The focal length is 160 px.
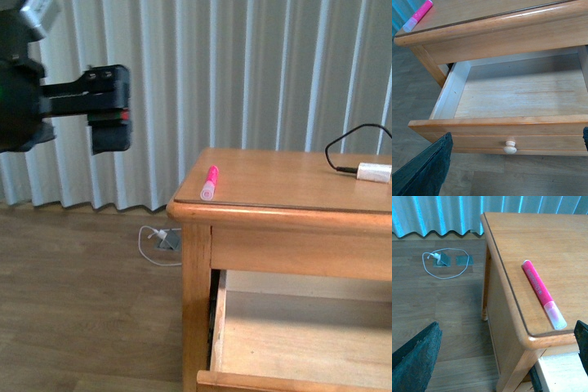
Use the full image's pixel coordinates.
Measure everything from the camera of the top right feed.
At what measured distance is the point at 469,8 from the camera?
34.9 centimetres

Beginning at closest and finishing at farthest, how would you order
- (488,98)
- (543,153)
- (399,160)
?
1. (543,153)
2. (488,98)
3. (399,160)

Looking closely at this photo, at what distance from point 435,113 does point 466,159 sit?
39.3 cm

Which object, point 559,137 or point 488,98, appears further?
point 488,98

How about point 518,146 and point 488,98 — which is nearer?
point 518,146

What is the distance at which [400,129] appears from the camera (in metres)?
0.946

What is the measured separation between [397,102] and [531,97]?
3.286ft

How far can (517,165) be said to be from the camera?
0.606 m

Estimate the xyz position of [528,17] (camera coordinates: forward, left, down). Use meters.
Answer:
(0.273, -0.066, -0.138)

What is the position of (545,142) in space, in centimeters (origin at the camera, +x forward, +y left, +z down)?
(28.6, -10.1, 8.0)

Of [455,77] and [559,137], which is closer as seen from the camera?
[559,137]

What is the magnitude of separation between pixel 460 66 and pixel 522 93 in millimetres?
204

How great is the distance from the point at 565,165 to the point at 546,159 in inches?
2.69

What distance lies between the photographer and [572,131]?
242 millimetres

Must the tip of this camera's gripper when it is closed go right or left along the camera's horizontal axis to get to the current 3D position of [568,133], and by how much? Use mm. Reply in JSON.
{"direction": "right", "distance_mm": 110}

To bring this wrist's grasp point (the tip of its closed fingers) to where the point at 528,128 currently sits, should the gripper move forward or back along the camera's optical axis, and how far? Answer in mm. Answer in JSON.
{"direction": "forward", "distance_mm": 159}

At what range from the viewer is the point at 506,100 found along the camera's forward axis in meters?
0.425

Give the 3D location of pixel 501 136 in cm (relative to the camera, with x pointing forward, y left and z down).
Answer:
(29.3, -2.2, 7.0)

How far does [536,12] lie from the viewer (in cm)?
26.7

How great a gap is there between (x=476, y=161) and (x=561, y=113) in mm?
450

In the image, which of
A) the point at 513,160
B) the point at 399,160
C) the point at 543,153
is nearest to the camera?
the point at 543,153

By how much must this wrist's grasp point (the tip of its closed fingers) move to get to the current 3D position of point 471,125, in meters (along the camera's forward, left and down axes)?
(0.179, 0.047, 0.023)

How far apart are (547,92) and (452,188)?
523mm

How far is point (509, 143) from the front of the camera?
29.9cm

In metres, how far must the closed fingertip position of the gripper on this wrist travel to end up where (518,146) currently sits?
0.233

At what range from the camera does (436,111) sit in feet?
1.225

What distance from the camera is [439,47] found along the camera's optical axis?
37.4 centimetres
